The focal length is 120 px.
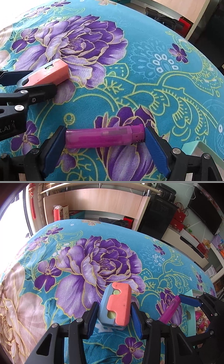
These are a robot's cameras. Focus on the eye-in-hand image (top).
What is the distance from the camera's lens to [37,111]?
124 mm

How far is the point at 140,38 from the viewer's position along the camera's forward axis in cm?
19.9

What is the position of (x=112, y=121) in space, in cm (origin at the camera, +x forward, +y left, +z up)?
(13.1, 0.0, -3.6)

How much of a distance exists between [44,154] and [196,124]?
0.185m

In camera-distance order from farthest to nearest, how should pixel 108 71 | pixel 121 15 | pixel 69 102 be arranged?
1. pixel 121 15
2. pixel 108 71
3. pixel 69 102

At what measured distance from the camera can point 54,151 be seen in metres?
0.070

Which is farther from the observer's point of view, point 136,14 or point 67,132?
point 136,14

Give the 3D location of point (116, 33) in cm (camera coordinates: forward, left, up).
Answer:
(20.3, -1.0, 10.8)

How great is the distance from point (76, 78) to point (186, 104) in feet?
0.529

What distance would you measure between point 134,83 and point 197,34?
1.177 meters

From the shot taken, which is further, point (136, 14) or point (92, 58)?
point (136, 14)

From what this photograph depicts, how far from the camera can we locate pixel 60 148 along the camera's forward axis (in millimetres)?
82

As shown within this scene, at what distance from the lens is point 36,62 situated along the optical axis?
0.161m

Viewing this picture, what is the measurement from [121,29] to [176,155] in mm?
222

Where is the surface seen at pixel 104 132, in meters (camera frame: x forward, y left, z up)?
(0.107, 0.007, -0.040)

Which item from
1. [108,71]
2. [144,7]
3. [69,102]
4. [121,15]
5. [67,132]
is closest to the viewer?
[67,132]

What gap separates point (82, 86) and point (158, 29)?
0.207 metres

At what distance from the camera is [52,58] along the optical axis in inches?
6.55

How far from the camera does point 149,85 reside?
6.12 inches

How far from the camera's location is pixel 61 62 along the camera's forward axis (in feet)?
0.458

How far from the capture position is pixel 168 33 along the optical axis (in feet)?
0.715

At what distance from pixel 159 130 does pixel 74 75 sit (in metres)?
0.133
